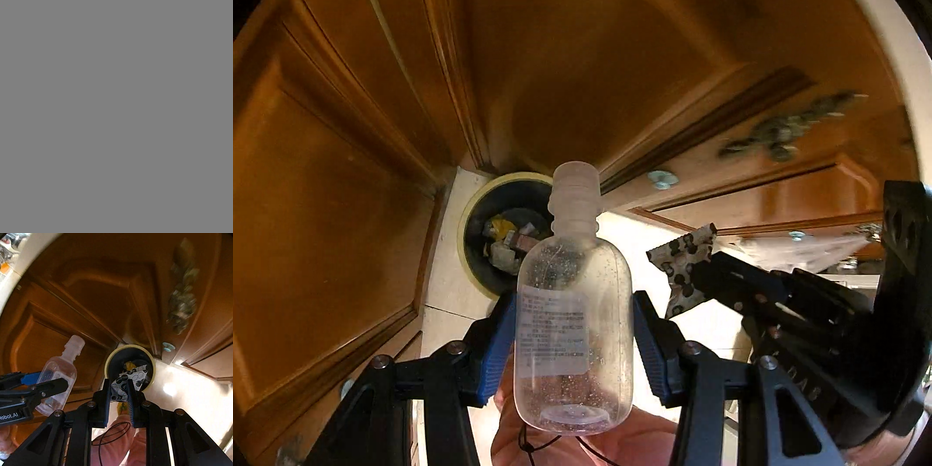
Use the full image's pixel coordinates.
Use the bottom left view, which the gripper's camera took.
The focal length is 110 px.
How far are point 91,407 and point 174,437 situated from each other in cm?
5.7

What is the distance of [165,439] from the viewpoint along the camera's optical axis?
38 mm

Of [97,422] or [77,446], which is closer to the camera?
[77,446]

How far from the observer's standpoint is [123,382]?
11.3 cm

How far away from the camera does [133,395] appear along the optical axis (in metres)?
0.084

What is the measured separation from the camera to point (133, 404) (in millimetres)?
72

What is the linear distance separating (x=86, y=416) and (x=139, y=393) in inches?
1.90

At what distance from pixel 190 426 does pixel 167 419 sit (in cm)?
1.7

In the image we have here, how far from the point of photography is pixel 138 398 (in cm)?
7.9

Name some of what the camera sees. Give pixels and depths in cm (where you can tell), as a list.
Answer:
- round bin (107,365)
- spotted black-and-white wrapper (119,386): 11.1 cm

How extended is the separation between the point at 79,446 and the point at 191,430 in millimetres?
64

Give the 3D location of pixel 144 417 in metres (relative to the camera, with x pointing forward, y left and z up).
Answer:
(0.062, -0.019, -0.045)

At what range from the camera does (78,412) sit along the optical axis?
0.060 m

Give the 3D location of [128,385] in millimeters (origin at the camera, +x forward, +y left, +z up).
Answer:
(99, -12, -33)

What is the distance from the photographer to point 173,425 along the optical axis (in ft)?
0.166

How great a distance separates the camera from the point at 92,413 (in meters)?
0.064
